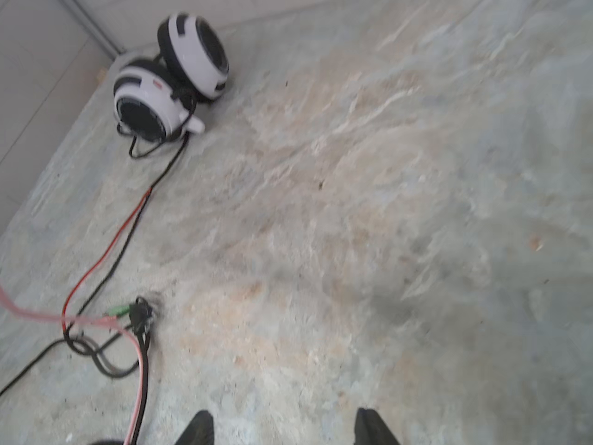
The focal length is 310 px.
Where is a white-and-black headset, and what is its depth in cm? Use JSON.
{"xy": [159, 90], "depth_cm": 37.9}
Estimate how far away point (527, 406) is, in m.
0.184
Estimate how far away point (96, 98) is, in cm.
63.8
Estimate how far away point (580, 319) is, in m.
0.190
